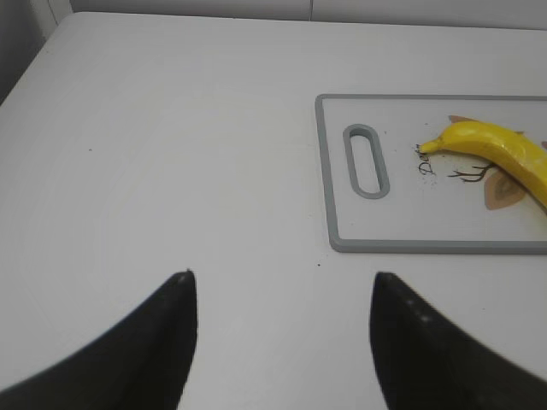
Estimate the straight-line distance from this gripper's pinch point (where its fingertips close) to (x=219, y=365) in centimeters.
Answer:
23.3

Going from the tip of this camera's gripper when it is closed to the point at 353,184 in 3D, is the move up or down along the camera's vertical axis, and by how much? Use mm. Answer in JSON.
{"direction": "up", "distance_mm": 41}

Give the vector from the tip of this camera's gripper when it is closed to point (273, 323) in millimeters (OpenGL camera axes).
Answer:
(-4, -75, -227)

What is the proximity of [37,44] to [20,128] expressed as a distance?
0.834 feet

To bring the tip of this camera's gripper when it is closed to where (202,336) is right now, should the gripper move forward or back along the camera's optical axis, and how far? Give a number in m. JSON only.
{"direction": "forward", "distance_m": 0.219}

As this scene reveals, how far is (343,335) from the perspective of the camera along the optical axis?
0.34 m

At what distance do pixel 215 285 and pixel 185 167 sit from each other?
146mm

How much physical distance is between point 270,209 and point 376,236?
106 mm

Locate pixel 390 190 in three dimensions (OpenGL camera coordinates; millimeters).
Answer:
(118, 3, -433)

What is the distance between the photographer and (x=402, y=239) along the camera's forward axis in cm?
39.6

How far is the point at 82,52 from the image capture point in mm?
589

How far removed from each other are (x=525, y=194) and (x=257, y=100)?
31.7 centimetres

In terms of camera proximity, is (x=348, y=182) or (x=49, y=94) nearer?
(x=348, y=182)

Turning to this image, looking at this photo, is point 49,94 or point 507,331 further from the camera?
point 49,94

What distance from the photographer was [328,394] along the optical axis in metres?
0.31

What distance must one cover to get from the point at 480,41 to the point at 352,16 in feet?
0.63

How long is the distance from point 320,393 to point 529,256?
0.777 ft

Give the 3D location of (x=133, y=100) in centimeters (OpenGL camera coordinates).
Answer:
(-17.7, 11.5, -52.5)

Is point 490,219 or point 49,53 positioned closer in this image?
point 490,219

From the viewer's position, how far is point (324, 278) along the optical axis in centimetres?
37.3

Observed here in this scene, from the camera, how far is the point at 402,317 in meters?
0.11

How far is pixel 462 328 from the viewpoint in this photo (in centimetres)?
8.8

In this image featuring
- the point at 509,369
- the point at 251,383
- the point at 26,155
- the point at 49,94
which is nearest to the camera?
the point at 509,369

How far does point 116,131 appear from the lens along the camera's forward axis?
48.8cm

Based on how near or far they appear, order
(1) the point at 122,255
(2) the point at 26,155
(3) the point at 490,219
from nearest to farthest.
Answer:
(1) the point at 122,255, (3) the point at 490,219, (2) the point at 26,155

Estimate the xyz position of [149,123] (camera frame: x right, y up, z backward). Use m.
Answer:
(-0.149, 0.082, -0.498)

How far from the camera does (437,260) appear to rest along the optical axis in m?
0.39
